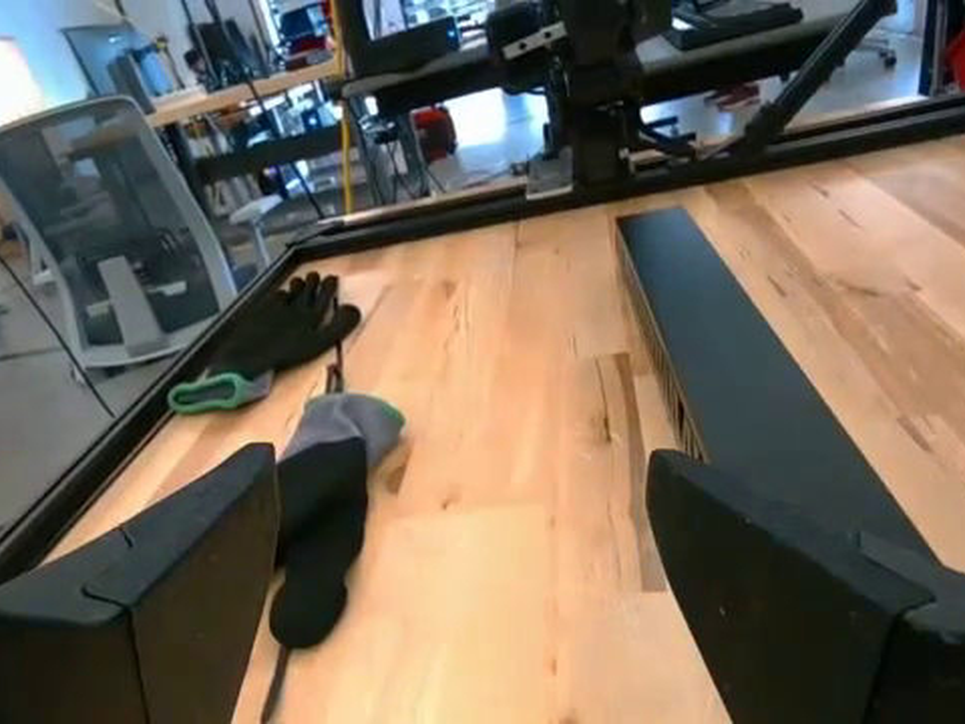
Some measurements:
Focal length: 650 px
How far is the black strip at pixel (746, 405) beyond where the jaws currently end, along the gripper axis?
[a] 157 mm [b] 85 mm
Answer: [a]
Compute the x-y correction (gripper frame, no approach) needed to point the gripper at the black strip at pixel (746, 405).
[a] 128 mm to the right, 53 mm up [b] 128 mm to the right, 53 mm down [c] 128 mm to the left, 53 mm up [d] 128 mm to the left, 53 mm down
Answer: [b]
